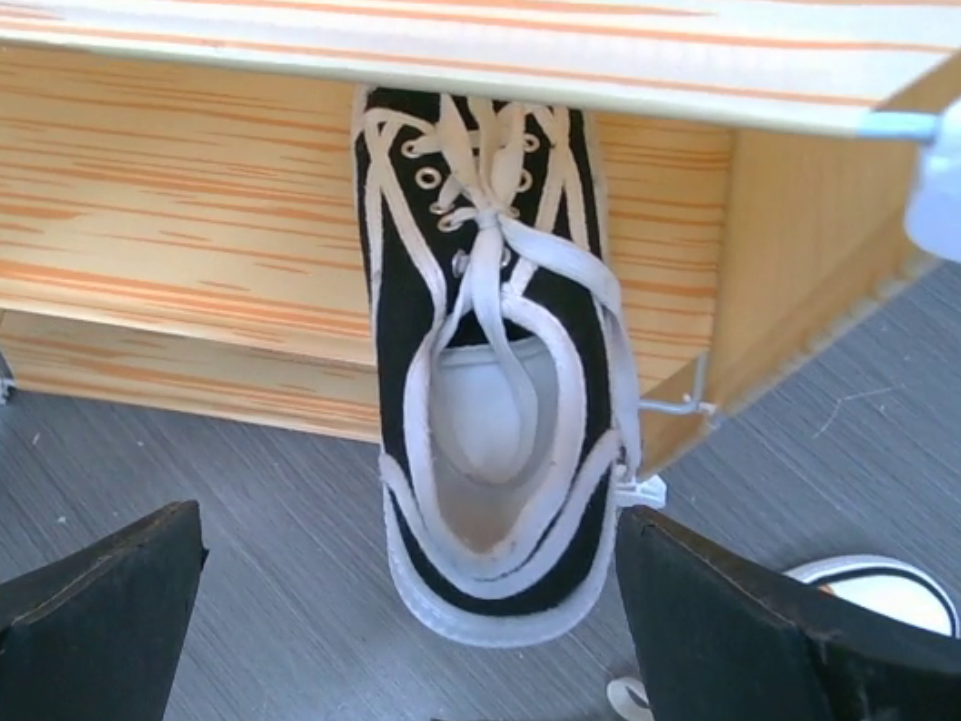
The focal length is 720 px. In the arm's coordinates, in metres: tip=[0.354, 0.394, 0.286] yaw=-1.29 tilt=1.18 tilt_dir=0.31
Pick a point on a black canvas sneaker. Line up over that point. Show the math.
Black canvas sneaker: pixel (480, 353)
Spot straight below the gripper: (420, 556)
Error right in the picture ≈ 0.018 m
Error up in the picture ≈ 0.059 m
Picture right, in the arm's axes = (cos(yaw), sin(yaw)) = (cos(-1.29), sin(-1.29)) = (0.277, -0.961)
Picture up, in the arm's axes = (-sin(yaw), cos(yaw)) = (0.961, 0.277)
Move = error right × picture right + error up × picture up = 0.018 × (0.277, -0.961) + 0.059 × (0.961, 0.277) = (0.062, -0.001) m
Target = tip + move = (0.354, 0.394) + (0.062, -0.001) = (0.416, 0.393) m
Distance to move = √(0.062² + (-0.001)²) = 0.062 m
Already lined up (within 0.02 m)? 0.062 ≥ 0.02, so no
